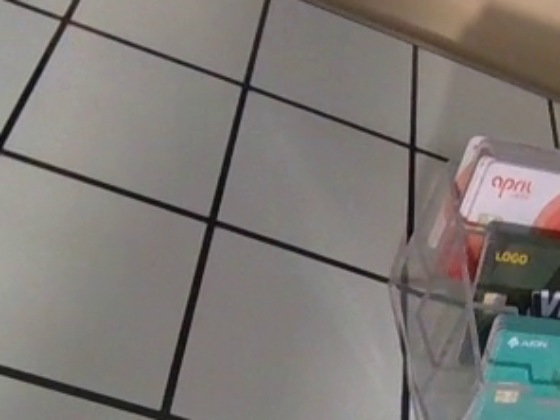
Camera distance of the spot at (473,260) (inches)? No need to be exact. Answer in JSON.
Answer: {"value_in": 12}
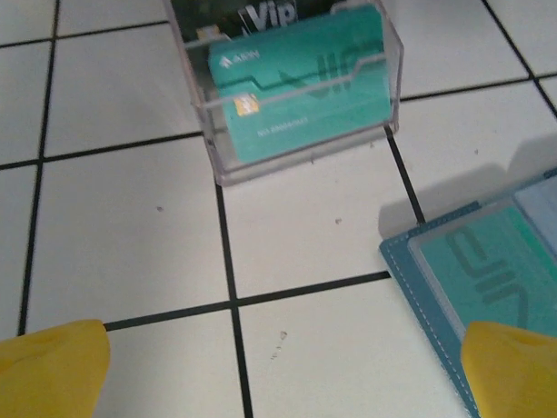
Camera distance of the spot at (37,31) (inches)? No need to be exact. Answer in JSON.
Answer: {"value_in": 10}
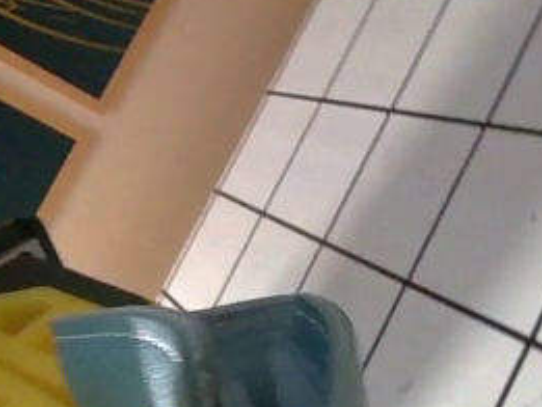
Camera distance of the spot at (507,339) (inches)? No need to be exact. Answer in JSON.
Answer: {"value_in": 15}
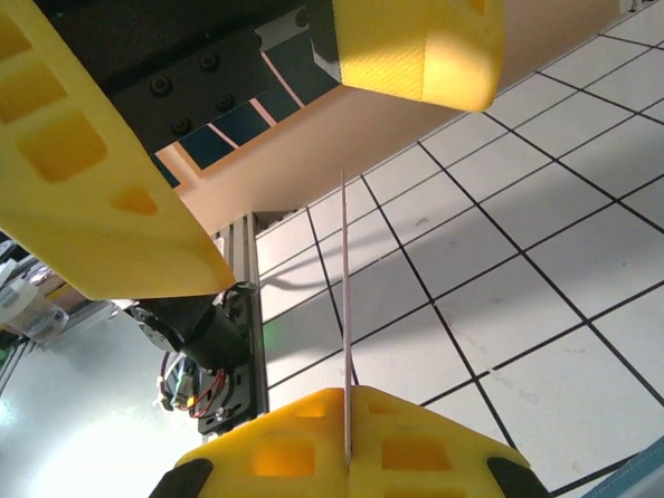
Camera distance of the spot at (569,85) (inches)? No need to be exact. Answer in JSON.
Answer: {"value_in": 23}
